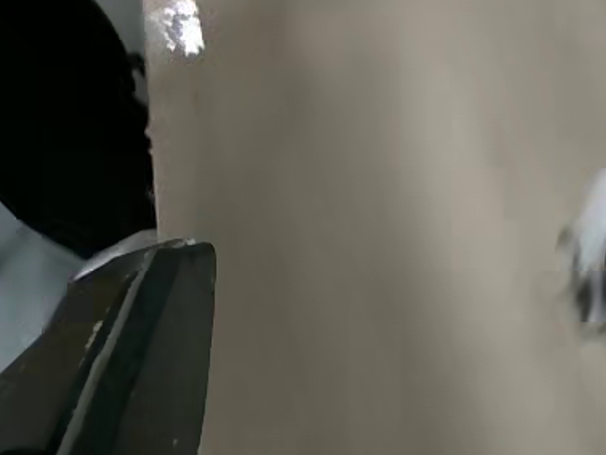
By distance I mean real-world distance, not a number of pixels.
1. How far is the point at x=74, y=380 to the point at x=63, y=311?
1.4 centimetres
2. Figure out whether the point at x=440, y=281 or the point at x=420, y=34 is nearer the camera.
The point at x=440, y=281
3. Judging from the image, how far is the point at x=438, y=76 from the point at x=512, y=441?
12.3 centimetres
